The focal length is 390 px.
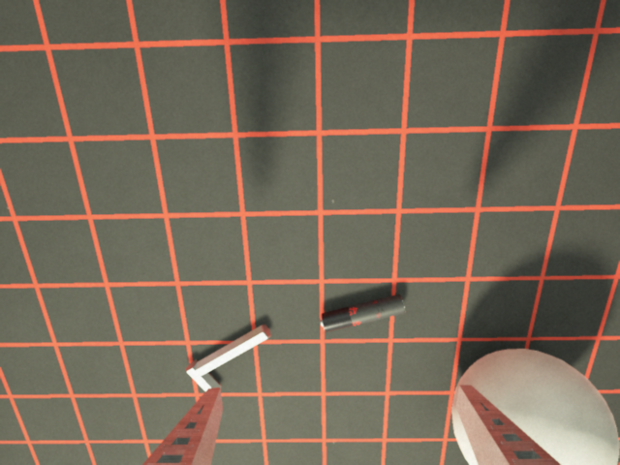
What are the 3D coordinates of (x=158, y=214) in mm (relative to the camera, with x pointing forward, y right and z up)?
(196, -77, 9)

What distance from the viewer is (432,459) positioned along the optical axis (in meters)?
0.26

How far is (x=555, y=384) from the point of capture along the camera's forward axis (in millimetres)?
175

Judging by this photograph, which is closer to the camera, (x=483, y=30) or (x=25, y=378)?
(x=483, y=30)

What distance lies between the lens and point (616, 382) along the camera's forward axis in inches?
9.11

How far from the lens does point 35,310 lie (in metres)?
0.22

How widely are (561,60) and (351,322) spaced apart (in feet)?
0.51

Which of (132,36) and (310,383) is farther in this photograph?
(310,383)

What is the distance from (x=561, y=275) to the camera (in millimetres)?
206

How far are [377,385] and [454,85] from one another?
0.17 meters

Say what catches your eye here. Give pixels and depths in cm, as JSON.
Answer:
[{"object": "ball", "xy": [544, 406], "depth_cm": 16.9}, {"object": "battery", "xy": [362, 313], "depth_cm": 20.5}, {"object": "hex key", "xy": [225, 356], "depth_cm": 21.9}]

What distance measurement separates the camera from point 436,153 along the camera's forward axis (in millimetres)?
183

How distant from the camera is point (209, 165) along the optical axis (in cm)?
18.7

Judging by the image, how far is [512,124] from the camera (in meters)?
0.18

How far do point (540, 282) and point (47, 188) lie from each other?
258mm

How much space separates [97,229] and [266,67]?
0.12 metres

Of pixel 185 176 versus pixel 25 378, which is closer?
pixel 185 176

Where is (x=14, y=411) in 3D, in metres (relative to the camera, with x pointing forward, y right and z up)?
(0.247, -0.188, -0.114)
